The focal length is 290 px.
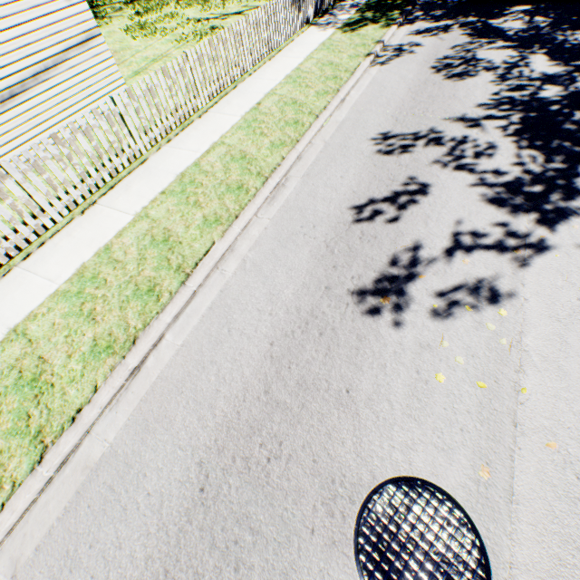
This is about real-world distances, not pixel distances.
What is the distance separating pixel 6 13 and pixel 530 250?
444 inches

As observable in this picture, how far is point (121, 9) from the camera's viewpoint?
16688 millimetres

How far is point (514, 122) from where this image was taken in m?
6.39

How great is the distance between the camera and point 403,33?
33.7ft

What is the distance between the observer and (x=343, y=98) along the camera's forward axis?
25.7 feet

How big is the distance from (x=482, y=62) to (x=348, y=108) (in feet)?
14.7

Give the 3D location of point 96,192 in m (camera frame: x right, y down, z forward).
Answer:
(-4.21, -2.12, 6.31)

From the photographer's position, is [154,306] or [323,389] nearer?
[323,389]

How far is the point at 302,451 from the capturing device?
10.3ft

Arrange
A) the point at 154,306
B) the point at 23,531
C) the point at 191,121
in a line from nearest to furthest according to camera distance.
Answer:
the point at 23,531 < the point at 154,306 < the point at 191,121

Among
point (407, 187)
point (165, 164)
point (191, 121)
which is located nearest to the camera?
point (407, 187)

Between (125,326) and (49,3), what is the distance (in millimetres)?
8405

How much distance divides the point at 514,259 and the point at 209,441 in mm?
4871

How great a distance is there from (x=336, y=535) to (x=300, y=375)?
155cm

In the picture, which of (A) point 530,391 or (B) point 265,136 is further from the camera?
(B) point 265,136

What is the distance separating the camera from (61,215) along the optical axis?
595cm

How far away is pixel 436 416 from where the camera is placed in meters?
3.21

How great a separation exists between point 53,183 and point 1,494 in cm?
500

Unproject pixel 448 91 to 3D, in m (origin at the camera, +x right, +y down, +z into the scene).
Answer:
(4.09, -5.15, 7.50)

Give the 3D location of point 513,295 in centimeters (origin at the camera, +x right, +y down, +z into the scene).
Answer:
(306, 8, 397)

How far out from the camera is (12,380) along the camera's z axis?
12.5 feet

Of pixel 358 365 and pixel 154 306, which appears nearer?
pixel 358 365

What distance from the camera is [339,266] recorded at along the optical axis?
14.9 ft
